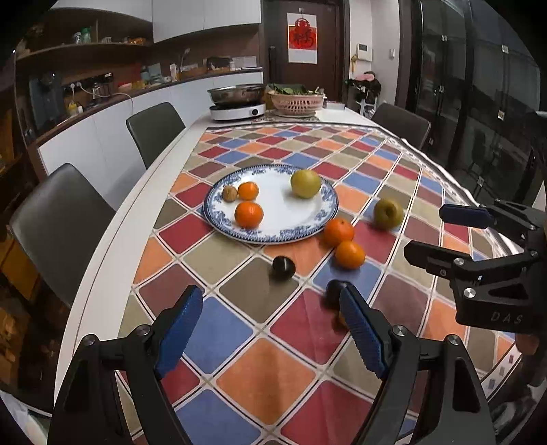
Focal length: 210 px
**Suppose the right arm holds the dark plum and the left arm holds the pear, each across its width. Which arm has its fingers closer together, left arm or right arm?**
Right arm

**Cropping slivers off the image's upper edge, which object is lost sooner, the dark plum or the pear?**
The pear

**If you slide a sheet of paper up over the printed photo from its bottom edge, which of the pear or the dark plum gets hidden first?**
The dark plum

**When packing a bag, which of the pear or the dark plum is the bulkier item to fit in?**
The pear

